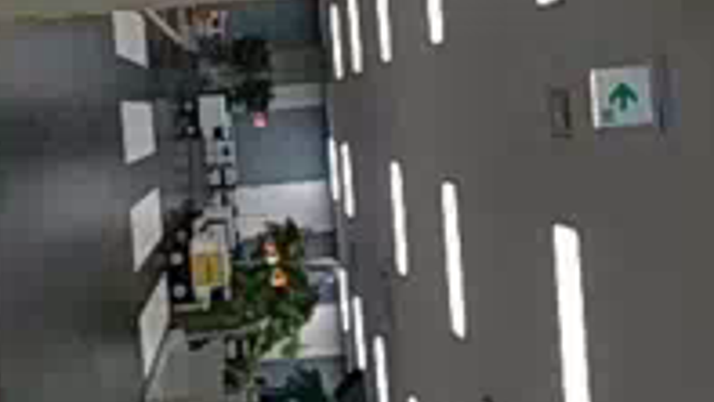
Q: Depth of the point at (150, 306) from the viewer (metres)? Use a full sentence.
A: The point at (150, 306) has a depth from the camera of 6.92 meters.
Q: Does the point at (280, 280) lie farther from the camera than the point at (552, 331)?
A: Yes.
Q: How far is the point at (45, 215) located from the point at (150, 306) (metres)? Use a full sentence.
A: Measured point to point, the point at (45, 215) and the point at (150, 306) are 3.15 meters apart.
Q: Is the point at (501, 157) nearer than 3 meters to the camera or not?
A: No.
